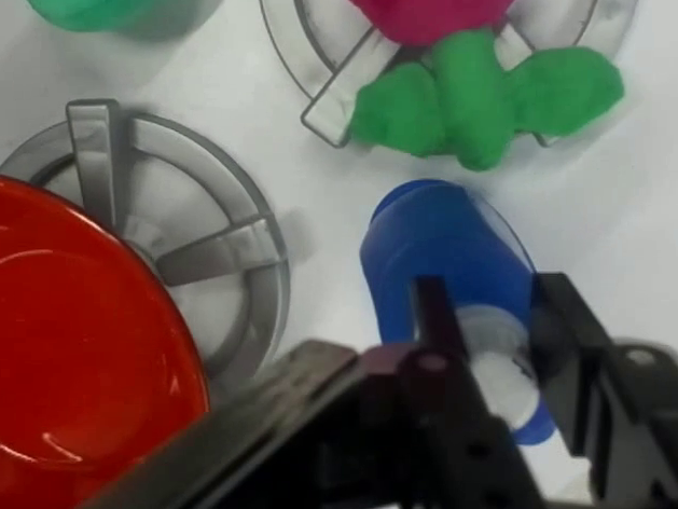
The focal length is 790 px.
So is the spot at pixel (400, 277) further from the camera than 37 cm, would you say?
no
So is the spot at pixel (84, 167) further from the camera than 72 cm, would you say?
no
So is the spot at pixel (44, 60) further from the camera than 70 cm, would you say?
no
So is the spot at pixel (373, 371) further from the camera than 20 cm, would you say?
no
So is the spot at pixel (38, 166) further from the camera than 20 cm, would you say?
yes
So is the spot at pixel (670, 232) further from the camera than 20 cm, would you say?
yes
